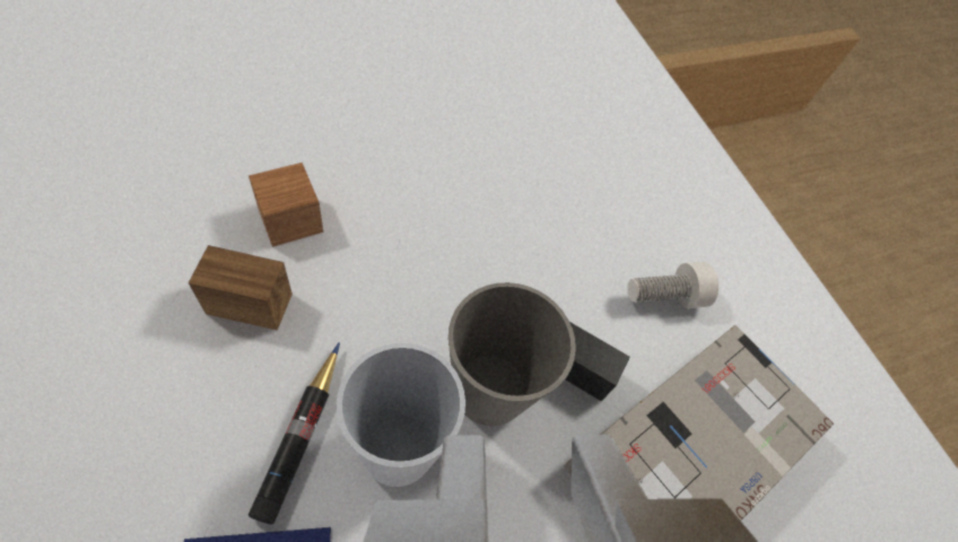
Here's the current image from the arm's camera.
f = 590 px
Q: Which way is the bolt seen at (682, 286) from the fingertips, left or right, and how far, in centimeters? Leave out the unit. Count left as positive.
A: -15.3
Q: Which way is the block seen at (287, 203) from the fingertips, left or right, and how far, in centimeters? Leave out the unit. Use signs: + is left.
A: +15.8
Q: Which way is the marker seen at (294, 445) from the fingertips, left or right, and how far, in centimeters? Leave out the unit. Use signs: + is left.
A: +13.3
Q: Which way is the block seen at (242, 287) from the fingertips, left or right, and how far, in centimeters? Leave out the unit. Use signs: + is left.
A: +17.5
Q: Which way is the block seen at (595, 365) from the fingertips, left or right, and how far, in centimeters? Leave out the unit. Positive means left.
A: -7.1
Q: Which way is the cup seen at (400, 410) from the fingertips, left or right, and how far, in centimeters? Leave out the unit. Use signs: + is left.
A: +6.7
